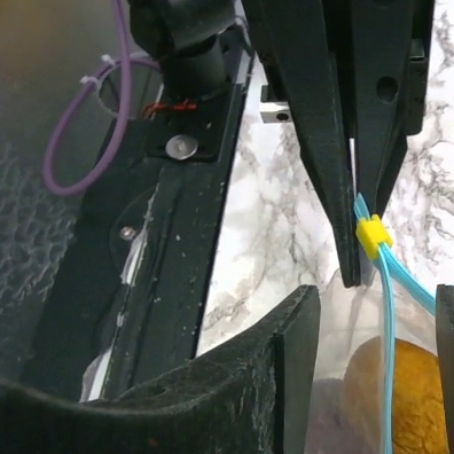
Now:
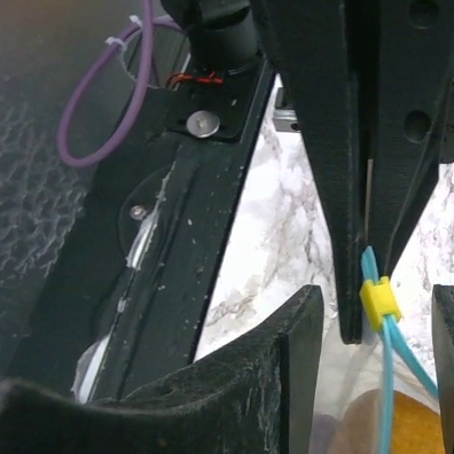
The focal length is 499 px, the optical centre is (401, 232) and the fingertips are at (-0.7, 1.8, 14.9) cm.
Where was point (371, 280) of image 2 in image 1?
[364, 217]
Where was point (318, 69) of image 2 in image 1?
[304, 50]
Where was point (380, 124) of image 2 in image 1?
[357, 91]
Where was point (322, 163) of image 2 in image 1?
[313, 129]
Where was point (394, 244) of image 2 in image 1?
[379, 193]
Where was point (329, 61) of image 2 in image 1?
[313, 43]
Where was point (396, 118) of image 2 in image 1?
[369, 85]
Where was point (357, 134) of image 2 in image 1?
[339, 103]
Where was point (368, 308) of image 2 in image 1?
[364, 241]
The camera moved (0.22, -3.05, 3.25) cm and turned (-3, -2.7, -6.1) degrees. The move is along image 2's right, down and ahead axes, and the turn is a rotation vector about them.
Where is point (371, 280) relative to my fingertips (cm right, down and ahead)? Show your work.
Same point in image 1: (364, 217)
Lens distortion: small
Without the rotation = (364, 217) rotated by (3, 2.7, 6.1) degrees = (391, 188)
Parallax in y = 188 - 280 = -92 px
Pixels from centre = 188 - 232 = -44 px
Depth = (focal length × move down - pixels from centre × move ahead) / parallax = (499 × (-3.05) - (-44) × 3.25) / (-92) = (-1521.95 - (-143)) / (-92) = -1378.95 / (-92) = 15.0 cm
Right of the camera = (x - centre x) × depth / focal length = (371 - 401) × 15.0 / 499 = -0.9 cm
Down from the camera = (y - centre y) × depth / focal length = (280 - 232) × 15.0 / 499 = 1.4 cm
Offset = (right, down, depth) - fingertips = (-0.9, 1.4, 15.0) - (-0.7, 1.8, 14.9) = (-0.2, -0.4, 0.1) cm
Between the fingers? yes
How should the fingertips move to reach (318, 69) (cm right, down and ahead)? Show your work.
Same point in image 1: (304, 50)
Lens distortion: small
Without the rotation = (304, 50) rotated by (3, 2.7, 6.1) degrees = (348, 13)
Parallax in y = 13 - 69 = -56 px
Pixels from centre = 13 - 232 = -219 px
Depth = (focal length × move down - pixels from centre × move ahead) / parallax = (499 × (-3.05) - (-219) × 3.25) / (-56) = (-1521.95 - (-711.75)) / (-56) = -810.2 / (-56) = 14.5 cm
Right of the camera = (x - centre x) × depth / focal length = (318 - 401) × 14.5 / 499 = -2.4 cm
Down from the camera = (y - centre y) × depth / focal length = (69 - 232) × 14.5 / 499 = -4.7 cm
Offset = (right, down, depth) - fingertips = (-2.4, -4.7, 14.5) - (-0.7, 1.8, 14.9) = (-1.7, -6.5, -0.4) cm
Between the fingers? no
